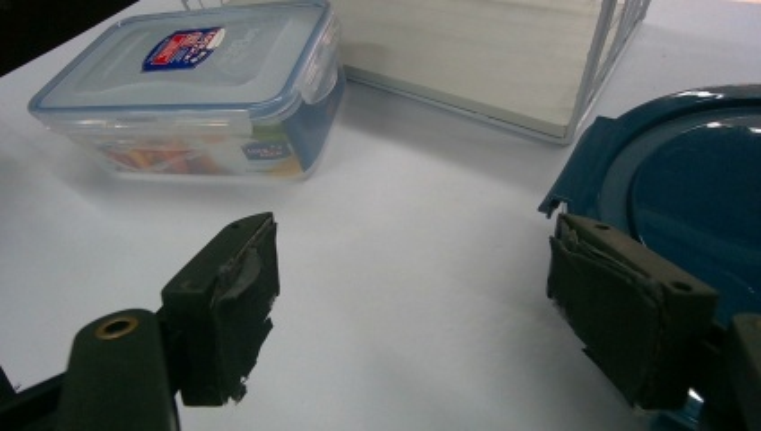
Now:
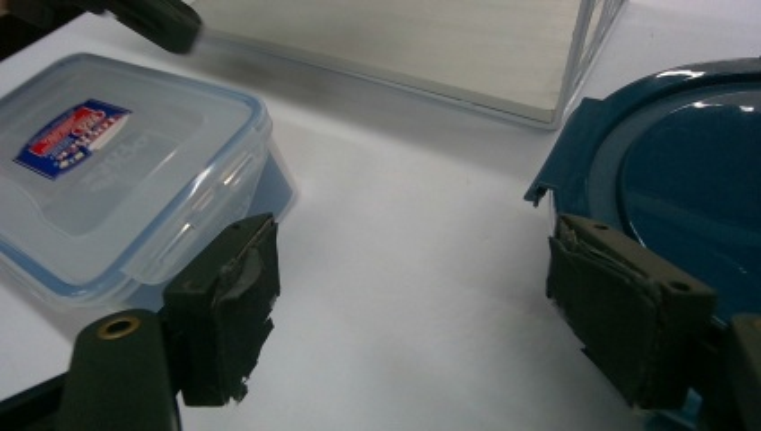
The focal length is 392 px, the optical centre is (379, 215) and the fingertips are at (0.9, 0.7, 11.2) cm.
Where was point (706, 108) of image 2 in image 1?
[715, 130]
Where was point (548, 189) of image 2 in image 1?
[561, 202]
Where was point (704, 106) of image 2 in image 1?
[714, 128]
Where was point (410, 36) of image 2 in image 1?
[428, 49]
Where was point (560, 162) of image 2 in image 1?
[574, 176]
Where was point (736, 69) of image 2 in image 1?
[750, 93]
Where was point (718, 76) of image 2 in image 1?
[731, 99]
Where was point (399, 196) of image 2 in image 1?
[414, 204]
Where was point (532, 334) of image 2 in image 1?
[541, 341]
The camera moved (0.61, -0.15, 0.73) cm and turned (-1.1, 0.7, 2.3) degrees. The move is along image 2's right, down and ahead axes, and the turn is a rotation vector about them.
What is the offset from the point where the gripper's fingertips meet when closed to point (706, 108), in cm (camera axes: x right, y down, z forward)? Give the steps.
Same point in image 1: (715, 130)
Lens distortion: small
Corrected for the turn = (715, 130) rotated by (1.1, -0.7, -2.3) degrees = (705, 110)
Disparity in y = 110 − 108 = 2 px, too small to triangulate
Depth by eye ≈ 14.9 cm
Right of the camera ≈ 12.6 cm
Down from the camera ≈ -4.1 cm
Offset = (right, down, depth) − fingertips = (12.6, -4.1, 14.9) − (0.9, 0.7, 11.2) = (11.7, -4.8, 3.7) cm
Between the fingers? no
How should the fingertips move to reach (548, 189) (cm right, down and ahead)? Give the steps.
Same point in image 1: (561, 202)
Lens distortion: small
Corrected for the turn = (561, 202) rotated by (1.1, -0.7, -2.3) degrees = (555, 187)
Disparity in x = 555 − 548 = 7 px, too small to triangulate
Depth by eye ≈ 14.1 cm
Right of the camera = (x − centre x) × depth / focal length = (548 − 379) × 14.1 / 392 = 6.1 cm
Down from the camera = (y − centre y) × depth / focal length = (189 − 215) × 14.1 / 392 = -0.9 cm
Offset = (right, down, depth) − fingertips = (6.1, -0.9, 14.1) − (0.9, 0.7, 11.2) = (5.2, -1.6, 2.9) cm
Between the fingers? no
